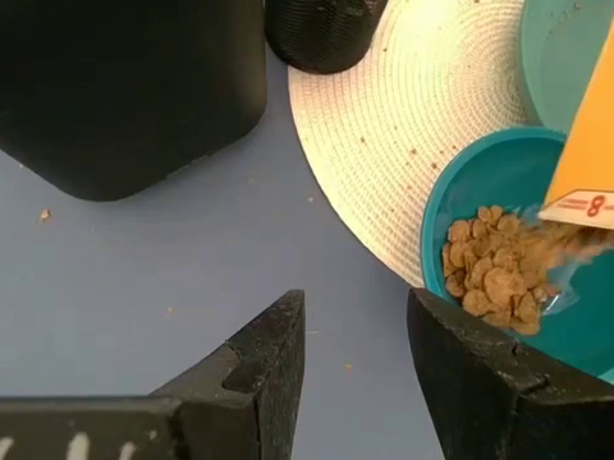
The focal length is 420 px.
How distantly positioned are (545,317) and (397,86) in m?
0.20

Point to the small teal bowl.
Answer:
[564, 274]

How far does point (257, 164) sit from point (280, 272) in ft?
0.25

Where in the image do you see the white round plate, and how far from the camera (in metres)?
(424, 116), 0.315 metres

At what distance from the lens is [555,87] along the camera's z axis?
32.6 centimetres

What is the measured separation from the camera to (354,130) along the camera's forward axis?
304 millimetres

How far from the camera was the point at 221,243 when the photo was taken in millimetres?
278

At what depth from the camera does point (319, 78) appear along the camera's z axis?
0.30m

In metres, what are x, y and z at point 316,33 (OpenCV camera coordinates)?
(0.006, -0.125, 0.263)

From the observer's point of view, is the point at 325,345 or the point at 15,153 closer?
the point at 15,153

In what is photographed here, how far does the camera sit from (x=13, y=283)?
0.26 m

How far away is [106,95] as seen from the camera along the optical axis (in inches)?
6.91

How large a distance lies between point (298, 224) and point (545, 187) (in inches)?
6.53

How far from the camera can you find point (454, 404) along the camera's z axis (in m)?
0.08

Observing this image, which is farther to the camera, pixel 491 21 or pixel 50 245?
pixel 491 21

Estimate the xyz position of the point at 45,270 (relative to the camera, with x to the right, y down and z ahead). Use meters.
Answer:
(-0.161, 0.025, 0.261)

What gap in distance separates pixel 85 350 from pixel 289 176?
17.0cm

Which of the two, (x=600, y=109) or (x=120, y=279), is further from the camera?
(x=120, y=279)

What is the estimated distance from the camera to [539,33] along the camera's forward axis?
12.48 inches
